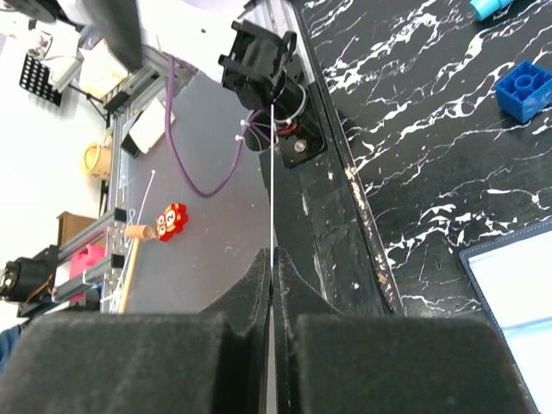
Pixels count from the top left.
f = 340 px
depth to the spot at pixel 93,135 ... 2634 mm
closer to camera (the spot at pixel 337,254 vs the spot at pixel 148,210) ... the spot at pixel 337,254
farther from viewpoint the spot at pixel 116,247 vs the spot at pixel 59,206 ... the spot at pixel 59,206
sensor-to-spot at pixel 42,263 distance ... 845 mm
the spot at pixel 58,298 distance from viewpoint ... 804 mm
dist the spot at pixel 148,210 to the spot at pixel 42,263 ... 379 mm
